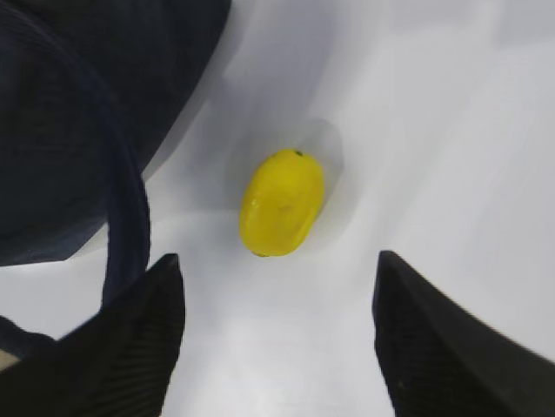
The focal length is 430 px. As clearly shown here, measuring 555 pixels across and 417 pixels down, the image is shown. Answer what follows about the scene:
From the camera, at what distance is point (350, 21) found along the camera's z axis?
0.960ft

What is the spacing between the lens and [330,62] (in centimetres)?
29.6

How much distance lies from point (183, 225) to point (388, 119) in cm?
17.1

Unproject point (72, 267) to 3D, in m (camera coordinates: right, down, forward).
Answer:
(-0.172, 0.050, 0.365)

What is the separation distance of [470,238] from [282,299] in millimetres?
130

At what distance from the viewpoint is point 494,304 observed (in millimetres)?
261

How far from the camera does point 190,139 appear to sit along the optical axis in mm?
332

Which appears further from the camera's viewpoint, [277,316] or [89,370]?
[277,316]

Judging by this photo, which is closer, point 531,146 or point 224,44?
point 531,146

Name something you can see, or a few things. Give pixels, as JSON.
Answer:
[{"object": "lemon", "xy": [282, 202]}, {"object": "bag", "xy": [78, 104]}]

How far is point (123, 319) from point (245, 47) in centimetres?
27.8

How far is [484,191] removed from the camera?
26.2cm

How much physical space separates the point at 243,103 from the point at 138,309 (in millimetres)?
251

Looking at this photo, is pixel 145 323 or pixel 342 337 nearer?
pixel 145 323

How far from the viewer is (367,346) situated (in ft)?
0.937

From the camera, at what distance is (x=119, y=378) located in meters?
0.075

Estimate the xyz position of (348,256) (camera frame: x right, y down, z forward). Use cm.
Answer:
(4.8, 3.2, 29.0)

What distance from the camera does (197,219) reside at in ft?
1.078
